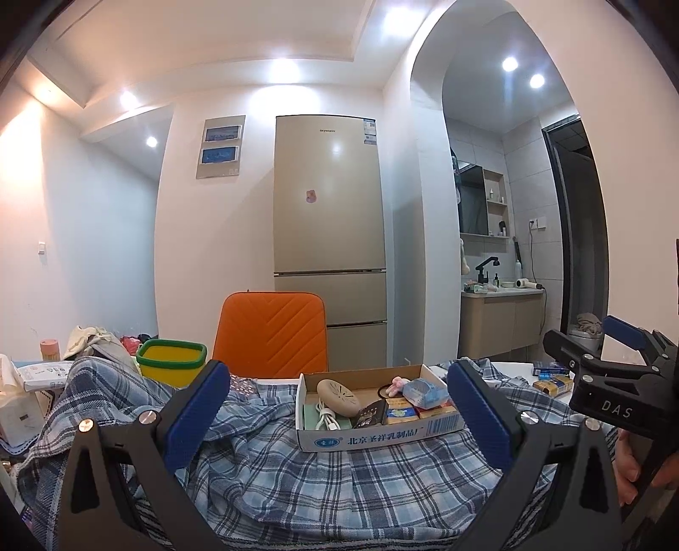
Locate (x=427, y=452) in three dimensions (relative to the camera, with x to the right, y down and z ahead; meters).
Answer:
(0.114, 0.217, 0.276)

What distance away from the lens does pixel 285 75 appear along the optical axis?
4.853 ft

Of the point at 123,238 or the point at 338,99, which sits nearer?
the point at 338,99

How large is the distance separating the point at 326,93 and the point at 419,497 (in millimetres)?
2244

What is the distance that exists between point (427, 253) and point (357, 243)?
0.42 m

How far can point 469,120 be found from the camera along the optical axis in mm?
1789

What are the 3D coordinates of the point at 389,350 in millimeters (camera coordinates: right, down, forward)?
(360, 463, 1818)

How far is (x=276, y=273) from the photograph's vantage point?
1.14m

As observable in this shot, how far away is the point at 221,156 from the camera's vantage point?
1.53 metres

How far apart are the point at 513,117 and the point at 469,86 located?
59.0 centimetres

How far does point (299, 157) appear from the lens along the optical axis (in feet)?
3.71

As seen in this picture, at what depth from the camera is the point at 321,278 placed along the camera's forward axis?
3.851 feet

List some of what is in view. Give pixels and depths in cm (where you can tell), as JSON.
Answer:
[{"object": "blue plaid shirt", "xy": [297, 479], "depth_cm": 23.1}, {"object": "fridge", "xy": [329, 237], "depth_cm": 117.2}, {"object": "orange chair", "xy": [271, 335], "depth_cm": 73.8}, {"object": "yellow bin", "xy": [172, 357]}]

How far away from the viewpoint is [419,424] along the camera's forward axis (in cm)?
30.0

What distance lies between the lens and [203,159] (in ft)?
4.95

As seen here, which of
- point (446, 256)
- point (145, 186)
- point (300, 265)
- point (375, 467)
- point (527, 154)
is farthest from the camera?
point (145, 186)

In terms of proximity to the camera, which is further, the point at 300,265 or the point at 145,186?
the point at 145,186

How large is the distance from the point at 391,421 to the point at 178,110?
237.6cm
